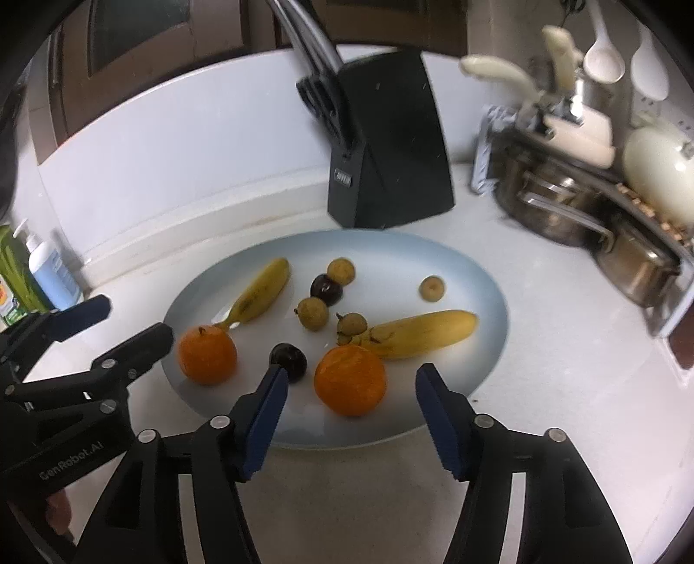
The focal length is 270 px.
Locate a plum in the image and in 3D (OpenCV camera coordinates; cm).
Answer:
(289, 361), at (-4.3, 4.4, 17.8)

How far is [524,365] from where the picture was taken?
0.613ft

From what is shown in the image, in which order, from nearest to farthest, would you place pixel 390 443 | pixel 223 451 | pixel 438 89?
pixel 223 451
pixel 390 443
pixel 438 89

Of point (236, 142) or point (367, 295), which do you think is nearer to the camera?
point (367, 295)

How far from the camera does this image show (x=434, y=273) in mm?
257

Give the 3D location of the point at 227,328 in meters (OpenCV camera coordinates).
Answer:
(-0.110, 0.027, 0.221)

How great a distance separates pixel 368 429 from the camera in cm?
15.0

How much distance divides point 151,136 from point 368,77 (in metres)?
0.280

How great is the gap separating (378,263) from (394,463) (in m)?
0.191

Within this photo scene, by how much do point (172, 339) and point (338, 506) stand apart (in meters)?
0.137

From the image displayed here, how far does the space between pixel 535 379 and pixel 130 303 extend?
46.0cm

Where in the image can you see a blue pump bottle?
(52,269)

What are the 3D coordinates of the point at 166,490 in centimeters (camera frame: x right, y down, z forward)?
(-5.1, 5.3, 4.6)

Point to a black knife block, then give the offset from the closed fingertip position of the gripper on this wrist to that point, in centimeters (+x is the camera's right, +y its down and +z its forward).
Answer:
[386, 148], offset (3.7, -19.7, 12.4)

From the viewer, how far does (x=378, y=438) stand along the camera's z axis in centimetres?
13.8

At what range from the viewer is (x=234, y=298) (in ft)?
0.823

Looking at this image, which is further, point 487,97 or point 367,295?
point 487,97

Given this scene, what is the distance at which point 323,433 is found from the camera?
0.496 feet

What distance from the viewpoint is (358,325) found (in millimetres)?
199

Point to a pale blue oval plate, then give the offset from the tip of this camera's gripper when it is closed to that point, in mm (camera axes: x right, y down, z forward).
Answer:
(477,278), offset (118, -55, 102)

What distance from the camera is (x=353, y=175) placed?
278 mm
